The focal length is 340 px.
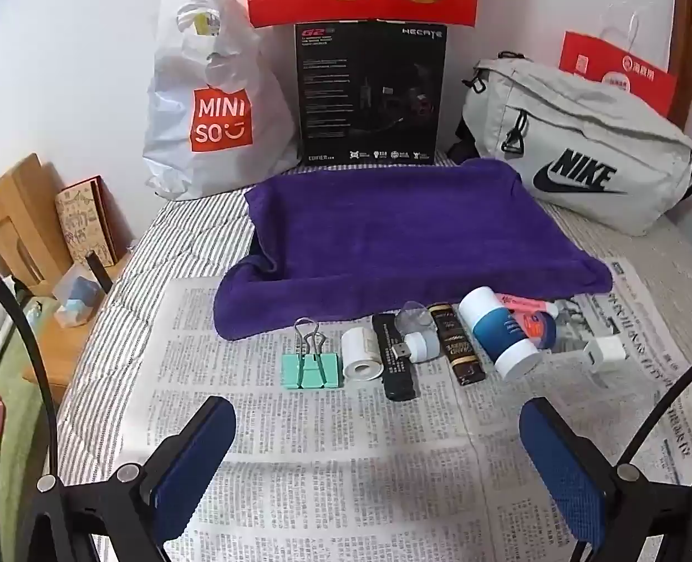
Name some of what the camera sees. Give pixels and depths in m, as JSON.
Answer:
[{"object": "purple towel", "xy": [411, 228], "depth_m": 0.383}]

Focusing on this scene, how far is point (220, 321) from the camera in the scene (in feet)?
0.91

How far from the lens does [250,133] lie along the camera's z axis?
1.346 feet

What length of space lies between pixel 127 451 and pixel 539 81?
0.62 meters

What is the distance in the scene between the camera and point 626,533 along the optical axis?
0.117 ft

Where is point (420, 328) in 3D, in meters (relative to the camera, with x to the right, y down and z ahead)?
(0.060, 0.039, 0.270)

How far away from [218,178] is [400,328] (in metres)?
0.35

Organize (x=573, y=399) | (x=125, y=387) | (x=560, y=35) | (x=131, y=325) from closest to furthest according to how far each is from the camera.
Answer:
1. (x=573, y=399)
2. (x=125, y=387)
3. (x=131, y=325)
4. (x=560, y=35)

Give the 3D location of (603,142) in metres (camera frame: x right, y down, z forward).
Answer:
(0.345, -0.200, 0.340)

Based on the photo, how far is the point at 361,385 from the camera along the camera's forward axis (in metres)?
0.25

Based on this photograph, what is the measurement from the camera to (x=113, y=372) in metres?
0.26

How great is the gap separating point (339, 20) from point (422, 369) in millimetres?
443

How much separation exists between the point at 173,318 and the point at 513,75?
50.7 centimetres

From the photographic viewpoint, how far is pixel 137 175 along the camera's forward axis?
612mm

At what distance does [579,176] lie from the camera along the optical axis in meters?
0.37

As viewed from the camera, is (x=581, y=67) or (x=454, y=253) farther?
(x=581, y=67)

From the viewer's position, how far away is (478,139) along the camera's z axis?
1.568 feet

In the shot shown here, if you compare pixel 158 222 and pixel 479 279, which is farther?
pixel 158 222
